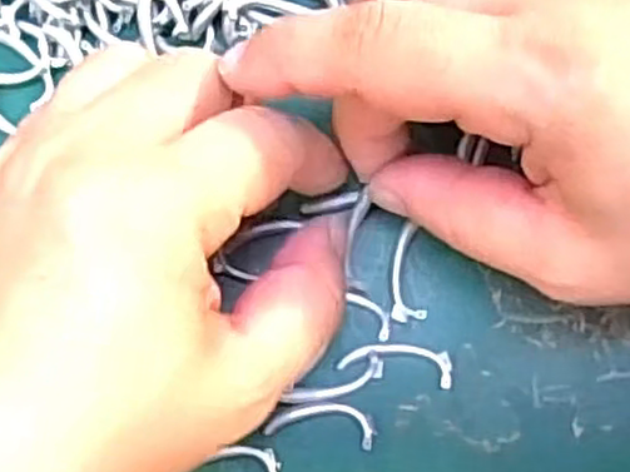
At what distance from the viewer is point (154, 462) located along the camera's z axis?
0.186m

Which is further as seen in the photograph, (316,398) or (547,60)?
(316,398)

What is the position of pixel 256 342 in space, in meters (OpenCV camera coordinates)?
(-0.013, 0.023, 0.194)

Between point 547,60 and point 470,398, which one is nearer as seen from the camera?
point 547,60

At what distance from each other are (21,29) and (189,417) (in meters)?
0.127

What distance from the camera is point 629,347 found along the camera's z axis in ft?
0.770

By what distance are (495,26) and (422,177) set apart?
5.0cm

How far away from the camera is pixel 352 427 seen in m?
0.231

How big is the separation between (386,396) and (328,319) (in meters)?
0.039

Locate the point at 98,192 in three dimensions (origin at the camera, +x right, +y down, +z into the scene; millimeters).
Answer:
(-43, -9, 173)

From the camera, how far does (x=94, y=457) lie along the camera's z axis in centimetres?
17.7

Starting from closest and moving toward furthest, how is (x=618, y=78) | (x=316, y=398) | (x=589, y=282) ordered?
1. (x=618, y=78)
2. (x=589, y=282)
3. (x=316, y=398)

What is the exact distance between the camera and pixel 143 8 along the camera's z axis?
0.240 meters

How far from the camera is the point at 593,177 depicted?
17.2 centimetres

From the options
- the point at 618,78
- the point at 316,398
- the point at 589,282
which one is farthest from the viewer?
the point at 316,398

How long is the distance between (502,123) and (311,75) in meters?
0.040

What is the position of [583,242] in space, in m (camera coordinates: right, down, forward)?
(0.056, 0.001, 0.186)

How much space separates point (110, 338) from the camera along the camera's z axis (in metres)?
0.173

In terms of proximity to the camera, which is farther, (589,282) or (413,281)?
(413,281)

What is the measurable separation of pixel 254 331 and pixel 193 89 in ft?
0.183

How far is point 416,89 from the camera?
0.175 m

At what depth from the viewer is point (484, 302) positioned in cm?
23.8
